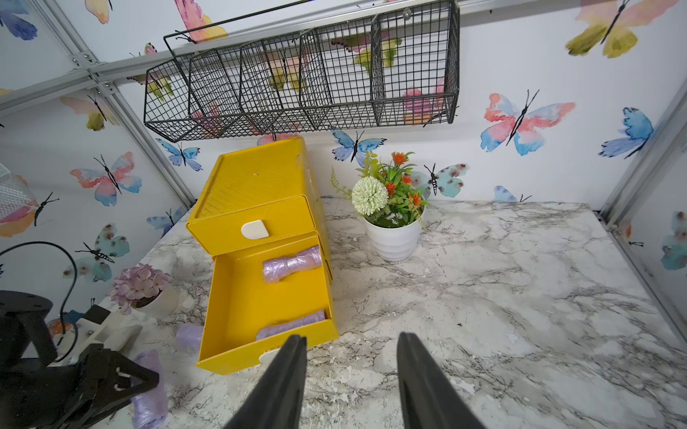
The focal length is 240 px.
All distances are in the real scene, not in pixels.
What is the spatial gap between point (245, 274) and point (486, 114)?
1.796 feet

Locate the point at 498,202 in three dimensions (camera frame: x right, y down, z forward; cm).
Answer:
(37.7, -2.4, 59.1)

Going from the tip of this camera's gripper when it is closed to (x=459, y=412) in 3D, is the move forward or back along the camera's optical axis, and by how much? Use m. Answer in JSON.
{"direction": "back", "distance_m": 0.041}

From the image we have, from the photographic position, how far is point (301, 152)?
0.46 m

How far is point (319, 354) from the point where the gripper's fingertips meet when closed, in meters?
0.37

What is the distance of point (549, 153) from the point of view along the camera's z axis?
489mm

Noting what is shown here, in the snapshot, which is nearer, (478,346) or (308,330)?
(308,330)

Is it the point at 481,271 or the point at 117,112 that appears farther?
the point at 117,112

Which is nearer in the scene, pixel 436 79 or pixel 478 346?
pixel 478 346

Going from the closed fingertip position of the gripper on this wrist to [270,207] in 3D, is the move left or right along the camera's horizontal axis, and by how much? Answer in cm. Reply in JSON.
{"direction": "left", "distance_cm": 11.4}

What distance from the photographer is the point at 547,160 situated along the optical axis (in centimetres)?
49.8

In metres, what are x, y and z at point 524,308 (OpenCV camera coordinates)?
(0.308, 0.153, 0.412)

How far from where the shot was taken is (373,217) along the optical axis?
478 millimetres

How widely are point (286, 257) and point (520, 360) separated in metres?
0.40

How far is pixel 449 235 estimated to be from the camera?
21.56 inches

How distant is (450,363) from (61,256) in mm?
869

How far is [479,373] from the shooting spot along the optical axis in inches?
14.17

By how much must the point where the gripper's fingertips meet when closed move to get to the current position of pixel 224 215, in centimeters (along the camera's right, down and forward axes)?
(-18.2, -4.7, 26.7)

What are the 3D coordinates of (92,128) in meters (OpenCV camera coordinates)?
(-0.636, -0.198, 0.602)

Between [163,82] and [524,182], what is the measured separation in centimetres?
87.1

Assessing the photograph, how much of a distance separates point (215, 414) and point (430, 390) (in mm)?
468

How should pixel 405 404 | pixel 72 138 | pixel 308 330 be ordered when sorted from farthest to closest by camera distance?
pixel 72 138, pixel 308 330, pixel 405 404

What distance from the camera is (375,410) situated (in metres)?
0.35

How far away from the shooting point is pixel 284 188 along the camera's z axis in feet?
1.26

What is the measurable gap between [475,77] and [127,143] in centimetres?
88.4

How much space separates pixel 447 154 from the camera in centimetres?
54.6

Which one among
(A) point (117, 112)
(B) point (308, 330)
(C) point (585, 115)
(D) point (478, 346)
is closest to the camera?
(B) point (308, 330)
